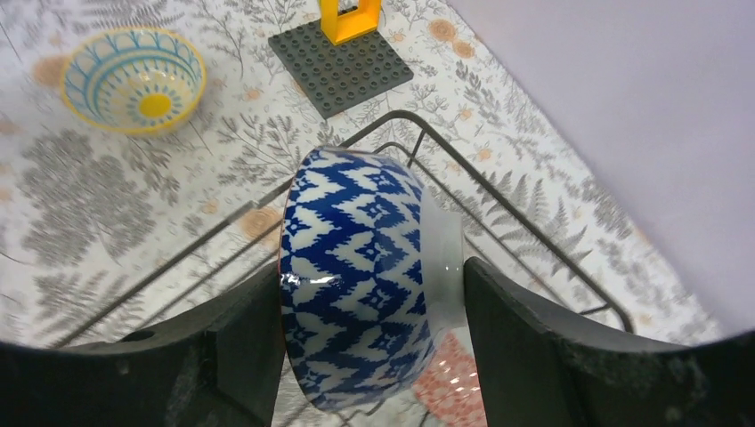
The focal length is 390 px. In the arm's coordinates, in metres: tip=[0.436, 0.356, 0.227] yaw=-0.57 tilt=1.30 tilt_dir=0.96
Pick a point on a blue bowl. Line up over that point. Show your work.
Blue bowl: pixel (356, 294)
Where the gripper would land: (379, 265)
Offset right in the image ≈ -0.011 m
Offset up in the image ≈ -0.018 m
Image right, in the arm's axes = (cos(yaw), sin(yaw)) = (cos(-0.57), sin(-0.57)) = (0.842, -0.540)
Image up, in the arm's axes = (-sin(yaw), cos(yaw)) = (0.540, 0.842)
Move = offset right × image right + offset up × image up = -0.011 × (0.842, -0.540) + (-0.018) × (0.540, 0.842) = (-0.019, -0.009) m
Target = tip + move = (0.436, 0.356) + (-0.019, -0.009) = (0.417, 0.347) m
Distance to move = √((-0.019)² + (-0.009)²) = 0.021 m
Already lined up (within 0.02 m)? 0.021 ≥ 0.02, so no
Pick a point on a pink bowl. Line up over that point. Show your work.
Pink bowl: pixel (450, 382)
Where the gripper would land: (379, 265)
Offset right in the image ≈ 0.064 m
Offset up in the image ≈ -0.039 m
Image right, in the arm's axes = (cos(yaw), sin(yaw)) = (cos(-0.57), sin(-0.57)) = (0.842, -0.540)
Image up, in the arm's axes = (-sin(yaw), cos(yaw)) = (0.540, 0.842)
Move = offset right × image right + offset up × image up = 0.064 × (0.842, -0.540) + (-0.039) × (0.540, 0.842) = (0.033, -0.067) m
Target = tip + move = (0.436, 0.356) + (0.033, -0.067) = (0.469, 0.289) m
Distance to move = √(0.033² + (-0.067)²) = 0.075 m
Already lined up (within 0.02 m)? 0.075 ≥ 0.02, so no
